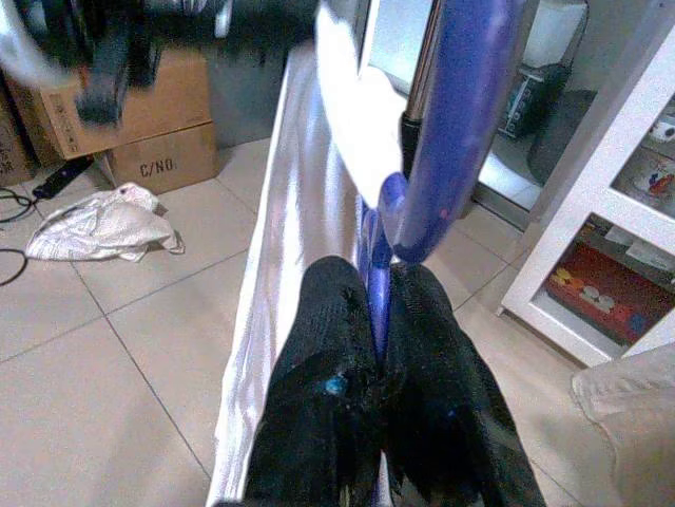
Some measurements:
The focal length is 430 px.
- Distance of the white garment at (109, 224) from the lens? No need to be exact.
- Close to 45 inches.
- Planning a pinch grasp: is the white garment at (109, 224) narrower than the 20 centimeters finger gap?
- no
